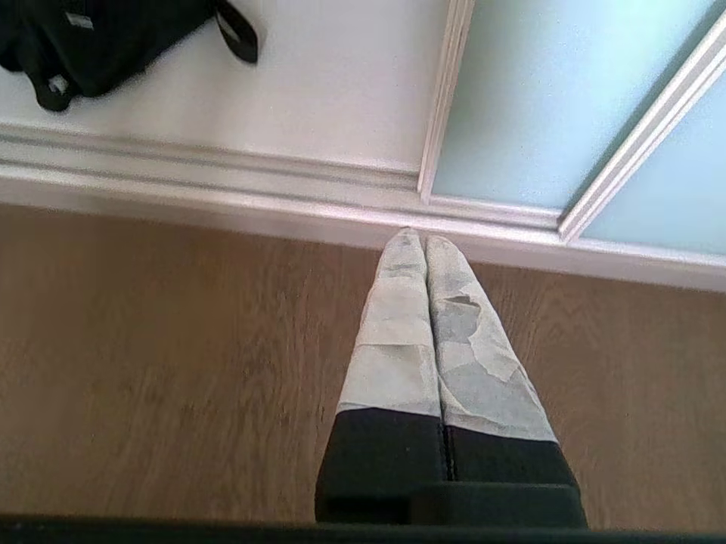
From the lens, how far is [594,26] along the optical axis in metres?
0.404

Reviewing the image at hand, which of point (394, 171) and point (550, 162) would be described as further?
point (394, 171)

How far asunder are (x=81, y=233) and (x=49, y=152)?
126 millimetres

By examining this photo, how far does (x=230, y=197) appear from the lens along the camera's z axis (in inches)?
27.76

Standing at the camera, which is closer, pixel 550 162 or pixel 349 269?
pixel 550 162

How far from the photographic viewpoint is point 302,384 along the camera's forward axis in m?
0.675

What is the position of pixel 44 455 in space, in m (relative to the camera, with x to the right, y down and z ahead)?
(-0.412, 0.238, 0.635)

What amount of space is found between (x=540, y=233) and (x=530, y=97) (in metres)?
0.249

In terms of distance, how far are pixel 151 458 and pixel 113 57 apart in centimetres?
57.9

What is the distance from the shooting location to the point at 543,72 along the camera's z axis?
1.492 ft

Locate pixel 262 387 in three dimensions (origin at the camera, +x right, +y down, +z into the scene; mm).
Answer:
(-139, 159, 672)

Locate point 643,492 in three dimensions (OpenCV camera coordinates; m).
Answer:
(0.379, 0.298, 0.641)

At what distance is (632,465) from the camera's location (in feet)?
2.138

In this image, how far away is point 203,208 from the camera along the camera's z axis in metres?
0.719

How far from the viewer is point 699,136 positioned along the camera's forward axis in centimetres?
45.4

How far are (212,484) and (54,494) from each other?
0.197 meters

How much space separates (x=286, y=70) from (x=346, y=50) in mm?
105

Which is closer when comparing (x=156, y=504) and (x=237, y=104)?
(x=156, y=504)

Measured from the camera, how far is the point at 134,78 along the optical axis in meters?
0.771

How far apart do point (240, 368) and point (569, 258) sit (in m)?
0.501

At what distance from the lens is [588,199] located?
1.932 ft
